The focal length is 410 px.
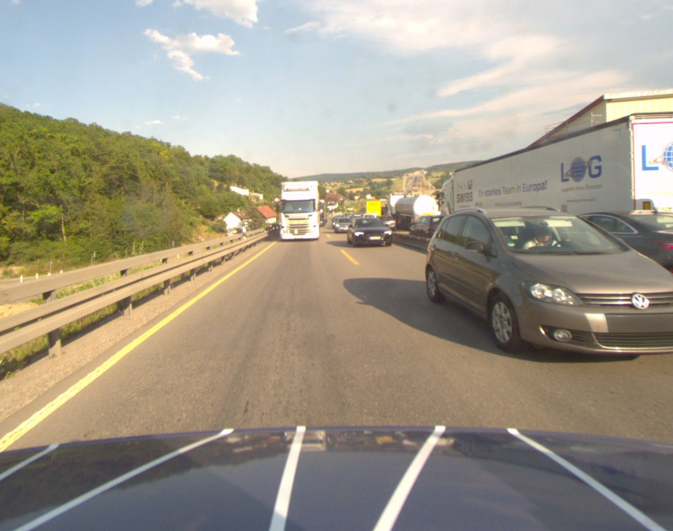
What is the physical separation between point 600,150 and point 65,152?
81.6 metres

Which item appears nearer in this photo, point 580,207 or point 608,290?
point 608,290

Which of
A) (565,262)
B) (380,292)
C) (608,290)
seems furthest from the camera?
(380,292)

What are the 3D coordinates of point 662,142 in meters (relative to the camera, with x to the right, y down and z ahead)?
(8.49, -3.28, 11.29)

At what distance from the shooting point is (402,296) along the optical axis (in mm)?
8494

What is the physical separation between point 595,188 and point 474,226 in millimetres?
8853

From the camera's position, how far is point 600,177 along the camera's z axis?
12501mm

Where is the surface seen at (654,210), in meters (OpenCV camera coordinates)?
(8.30, -1.51, 11.49)

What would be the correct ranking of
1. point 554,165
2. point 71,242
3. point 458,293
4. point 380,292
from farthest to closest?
point 71,242, point 554,165, point 380,292, point 458,293

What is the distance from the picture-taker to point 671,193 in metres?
11.5

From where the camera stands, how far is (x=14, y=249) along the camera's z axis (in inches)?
2463

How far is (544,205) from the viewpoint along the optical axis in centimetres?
1543

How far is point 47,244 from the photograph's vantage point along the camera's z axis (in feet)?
231

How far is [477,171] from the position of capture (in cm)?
2113

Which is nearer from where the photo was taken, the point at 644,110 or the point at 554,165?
the point at 554,165

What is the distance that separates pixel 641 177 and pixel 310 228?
18.5 metres

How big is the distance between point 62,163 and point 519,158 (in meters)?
77.3

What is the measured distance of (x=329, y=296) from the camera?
8585mm

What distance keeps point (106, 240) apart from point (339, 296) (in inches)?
3157

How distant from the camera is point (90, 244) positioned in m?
70.8

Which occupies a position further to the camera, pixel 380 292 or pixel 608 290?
pixel 380 292

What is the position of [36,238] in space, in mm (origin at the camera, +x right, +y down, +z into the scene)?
(-52707, -4636, 67660)

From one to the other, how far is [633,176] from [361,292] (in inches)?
312
